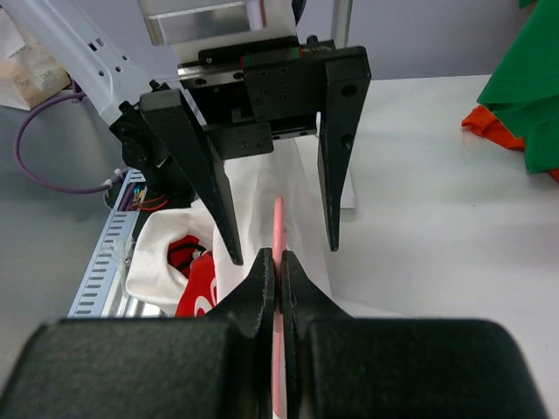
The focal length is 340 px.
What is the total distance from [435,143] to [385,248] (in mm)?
216

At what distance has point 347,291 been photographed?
387 millimetres

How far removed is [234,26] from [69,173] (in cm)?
53.7

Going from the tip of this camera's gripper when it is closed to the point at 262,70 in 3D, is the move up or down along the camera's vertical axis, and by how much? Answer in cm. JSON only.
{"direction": "up", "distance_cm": 8.7}

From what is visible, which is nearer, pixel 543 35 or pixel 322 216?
pixel 543 35

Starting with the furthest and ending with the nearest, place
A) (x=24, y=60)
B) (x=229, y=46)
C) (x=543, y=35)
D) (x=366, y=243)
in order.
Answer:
(x=24, y=60)
(x=366, y=243)
(x=543, y=35)
(x=229, y=46)

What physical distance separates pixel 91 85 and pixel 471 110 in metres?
0.56

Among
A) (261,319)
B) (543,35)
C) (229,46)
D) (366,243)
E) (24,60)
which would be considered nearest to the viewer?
(261,319)

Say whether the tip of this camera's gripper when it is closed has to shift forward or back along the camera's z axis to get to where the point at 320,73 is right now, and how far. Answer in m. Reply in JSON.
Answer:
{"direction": "forward", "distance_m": 0.020}

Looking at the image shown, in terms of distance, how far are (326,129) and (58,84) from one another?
0.73 meters

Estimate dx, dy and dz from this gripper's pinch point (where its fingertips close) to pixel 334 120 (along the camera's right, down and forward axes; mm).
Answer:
(29, -68, 32)

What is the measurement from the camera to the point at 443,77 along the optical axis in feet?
2.09

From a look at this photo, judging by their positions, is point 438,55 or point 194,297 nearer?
point 194,297

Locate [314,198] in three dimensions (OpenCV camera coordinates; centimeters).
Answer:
(4.4, -2.0, 47.3)

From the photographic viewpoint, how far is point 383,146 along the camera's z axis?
0.53 m

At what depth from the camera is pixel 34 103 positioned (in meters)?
0.67

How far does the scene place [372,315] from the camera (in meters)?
0.37

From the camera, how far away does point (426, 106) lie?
0.58 m

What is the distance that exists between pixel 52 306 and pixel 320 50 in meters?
0.42

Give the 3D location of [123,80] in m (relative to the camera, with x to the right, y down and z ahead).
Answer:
(-0.173, -0.144, 0.369)

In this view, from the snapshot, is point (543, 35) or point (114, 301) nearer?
point (543, 35)

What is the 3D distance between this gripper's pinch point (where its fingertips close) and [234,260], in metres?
0.09

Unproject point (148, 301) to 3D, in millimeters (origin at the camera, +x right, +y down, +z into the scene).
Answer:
(-126, 83, 319)

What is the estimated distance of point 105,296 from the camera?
0.40 meters

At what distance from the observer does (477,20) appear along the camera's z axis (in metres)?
0.59

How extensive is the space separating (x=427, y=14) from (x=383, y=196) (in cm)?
36.7

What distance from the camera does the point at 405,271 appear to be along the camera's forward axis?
0.40 m
